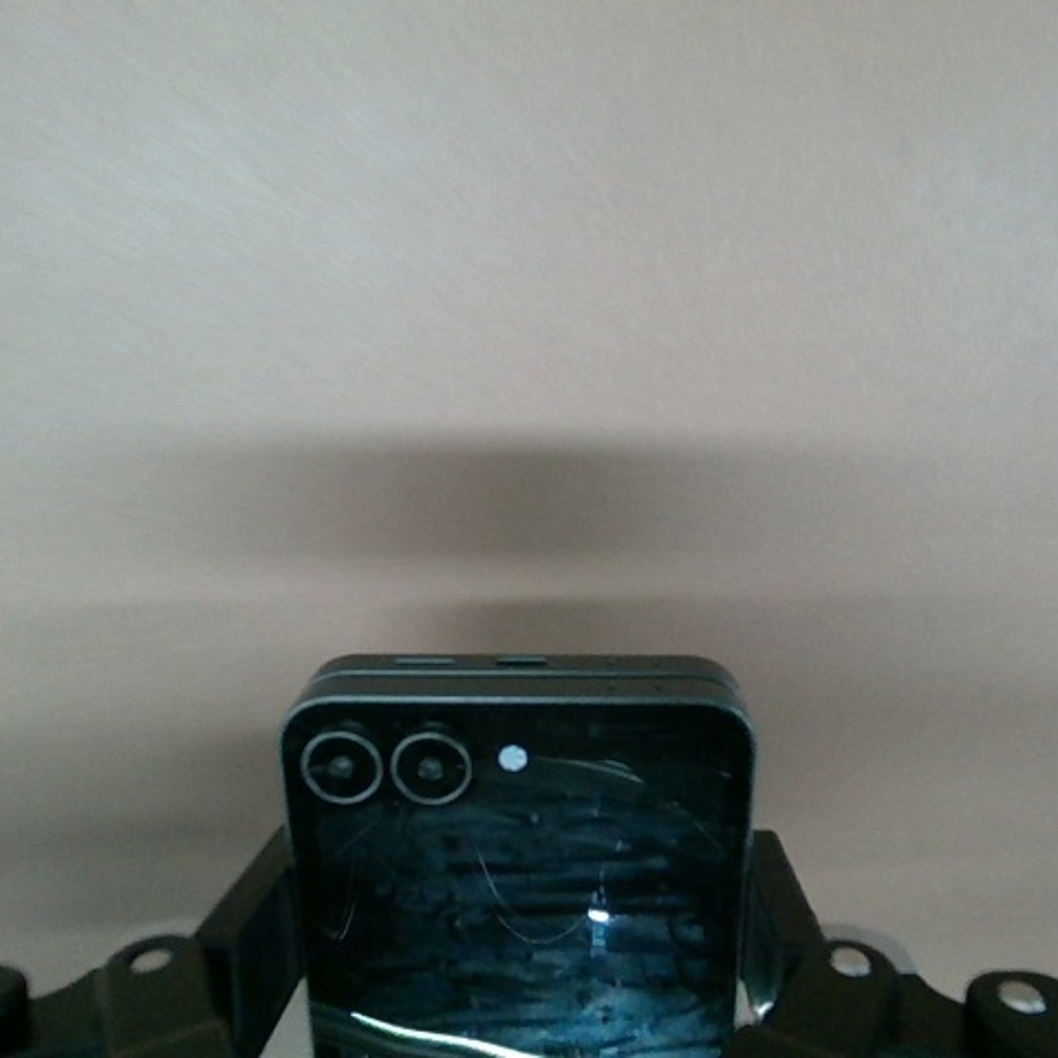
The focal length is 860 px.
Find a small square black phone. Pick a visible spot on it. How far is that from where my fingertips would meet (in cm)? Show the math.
Where the fingertips would meet: at (526, 861), depth ≈ 16.4 cm
Small square black phone: at (521, 827), depth ≈ 12.7 cm
Forward = object depth − fingertip depth = 12.7 − 16.4 = -3.7 cm
Right of the fingertips ≈ 0.2 cm
Down from the fingertips ≈ -1.9 cm
Total distance = √(forward² + right² + down²) = √((-3.7)² + 0.2² + (-1.9)²) = 4.2 cm
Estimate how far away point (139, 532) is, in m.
0.204
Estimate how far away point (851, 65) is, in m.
0.211
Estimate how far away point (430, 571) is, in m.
0.220
